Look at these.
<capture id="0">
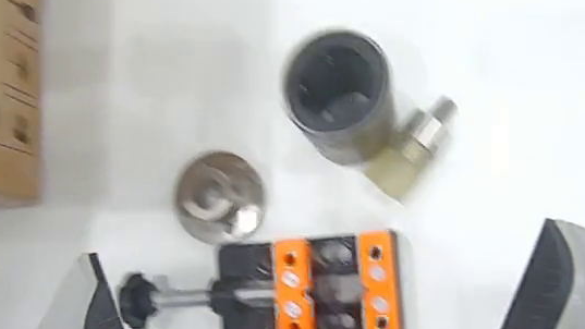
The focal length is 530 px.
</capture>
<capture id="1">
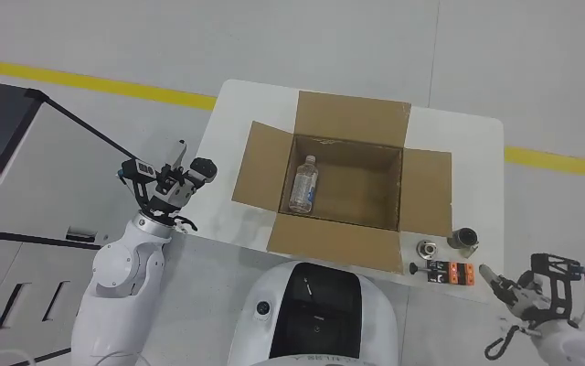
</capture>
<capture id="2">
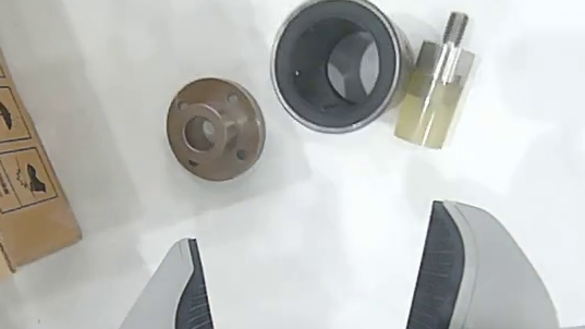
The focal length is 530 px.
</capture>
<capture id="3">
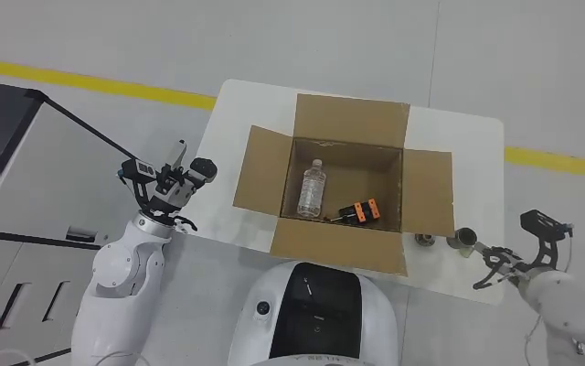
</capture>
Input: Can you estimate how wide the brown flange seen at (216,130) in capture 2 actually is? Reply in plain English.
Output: I'd say 2.2 inches.
